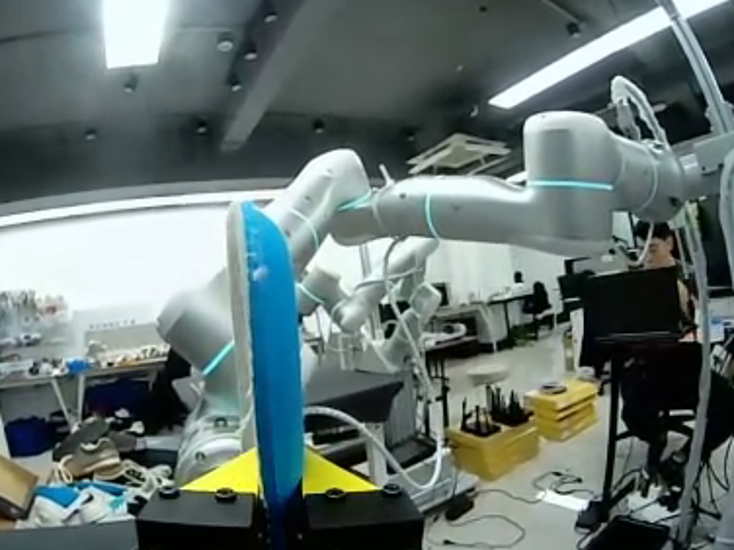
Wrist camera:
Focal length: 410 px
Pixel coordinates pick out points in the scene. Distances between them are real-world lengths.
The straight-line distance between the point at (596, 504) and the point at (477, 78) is 4.37 m.
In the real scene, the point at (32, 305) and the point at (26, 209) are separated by 1.11 m, point to point.
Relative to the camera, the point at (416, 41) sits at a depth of 3.54 m.
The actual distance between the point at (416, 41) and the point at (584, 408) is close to 3.42 m.
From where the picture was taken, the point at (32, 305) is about 3.50 m away.
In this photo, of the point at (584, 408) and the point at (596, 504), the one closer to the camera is the point at (596, 504).
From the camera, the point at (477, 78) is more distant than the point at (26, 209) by 1.04 m.
